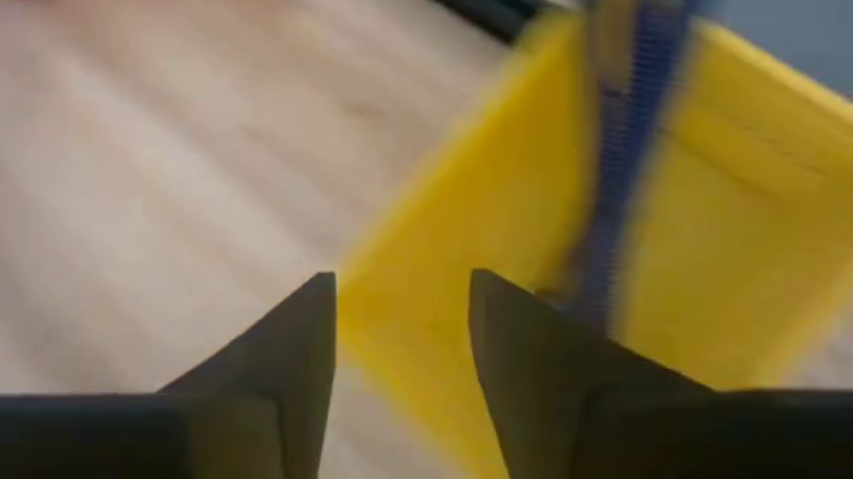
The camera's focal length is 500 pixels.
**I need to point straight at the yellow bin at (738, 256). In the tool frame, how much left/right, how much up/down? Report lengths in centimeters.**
right 13.7 and down 3.0

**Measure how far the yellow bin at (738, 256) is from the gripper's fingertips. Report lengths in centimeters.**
16.1

